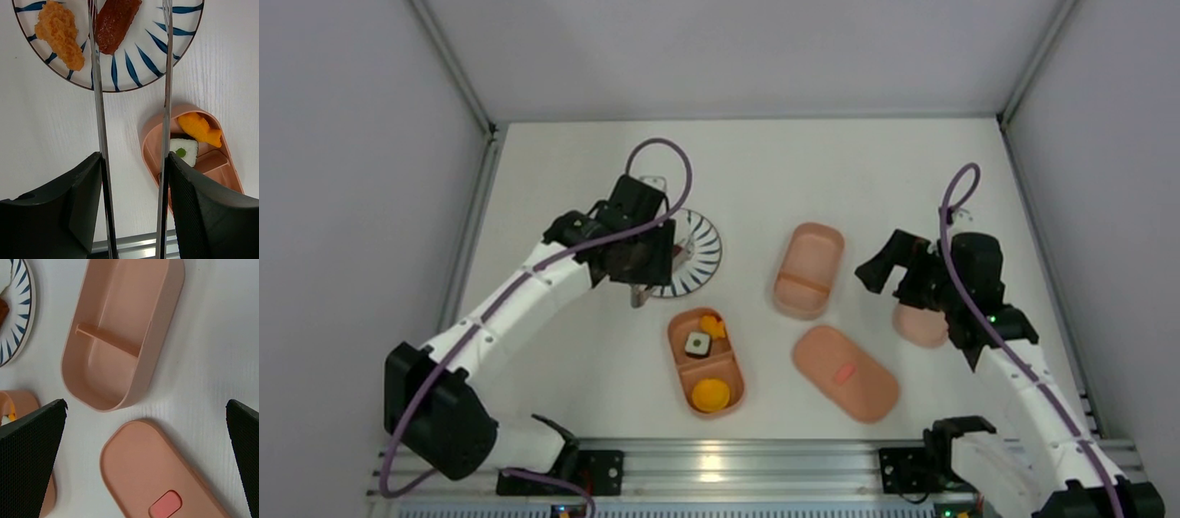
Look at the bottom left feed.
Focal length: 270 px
<question>What distance is the empty divided tray @ (120,317) from the robot's fingertips?</question>
<answer>18.3 cm</answer>
